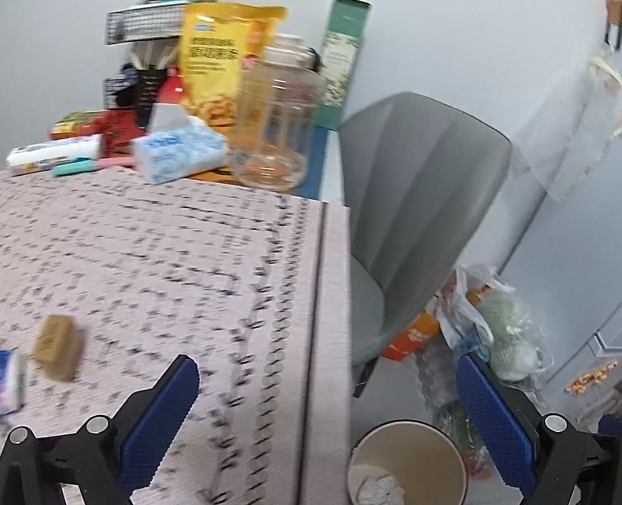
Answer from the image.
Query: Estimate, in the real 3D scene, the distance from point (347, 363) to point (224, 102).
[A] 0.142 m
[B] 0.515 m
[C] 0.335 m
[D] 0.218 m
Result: B
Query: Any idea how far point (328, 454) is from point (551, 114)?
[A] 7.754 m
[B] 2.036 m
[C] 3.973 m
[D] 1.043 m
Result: D
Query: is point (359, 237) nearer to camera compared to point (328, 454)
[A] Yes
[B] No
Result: B
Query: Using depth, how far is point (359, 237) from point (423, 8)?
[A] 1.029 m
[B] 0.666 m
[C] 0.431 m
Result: B
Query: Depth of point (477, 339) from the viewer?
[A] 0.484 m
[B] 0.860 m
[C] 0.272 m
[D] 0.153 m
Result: B
